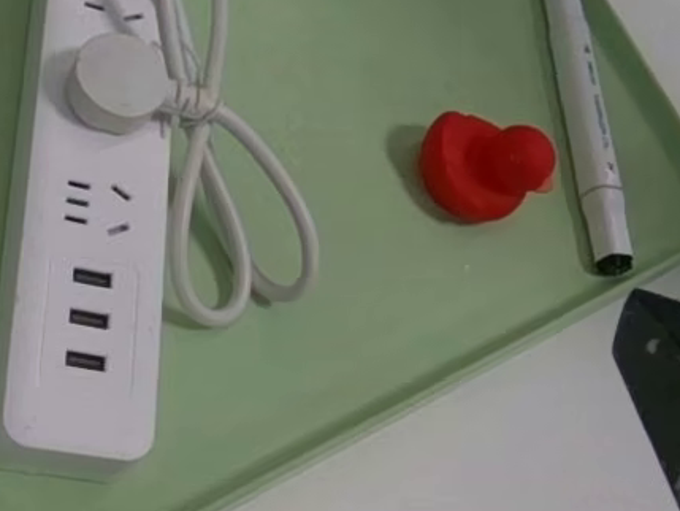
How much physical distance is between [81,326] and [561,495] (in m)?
0.211

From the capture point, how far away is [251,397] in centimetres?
36.2

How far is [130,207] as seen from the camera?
33.3 cm

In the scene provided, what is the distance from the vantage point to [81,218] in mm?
322

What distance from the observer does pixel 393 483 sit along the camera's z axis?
1.250ft

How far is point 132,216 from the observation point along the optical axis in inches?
13.04

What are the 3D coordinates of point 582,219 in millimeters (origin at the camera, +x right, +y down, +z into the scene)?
(103, -14, 480)

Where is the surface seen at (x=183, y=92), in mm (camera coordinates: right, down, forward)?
(-53, -54, 342)

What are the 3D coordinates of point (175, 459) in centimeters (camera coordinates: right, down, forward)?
(-5.6, 6.9, 33.8)

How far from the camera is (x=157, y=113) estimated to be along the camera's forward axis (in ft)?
1.149

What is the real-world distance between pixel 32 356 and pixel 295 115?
6.69 inches

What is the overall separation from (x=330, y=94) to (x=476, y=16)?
100mm

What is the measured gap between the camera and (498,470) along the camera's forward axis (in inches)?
15.98

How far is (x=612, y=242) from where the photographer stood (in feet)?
1.519

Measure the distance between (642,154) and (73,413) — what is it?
324 mm

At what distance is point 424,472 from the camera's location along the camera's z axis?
0.389 meters

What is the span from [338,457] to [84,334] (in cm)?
11.4
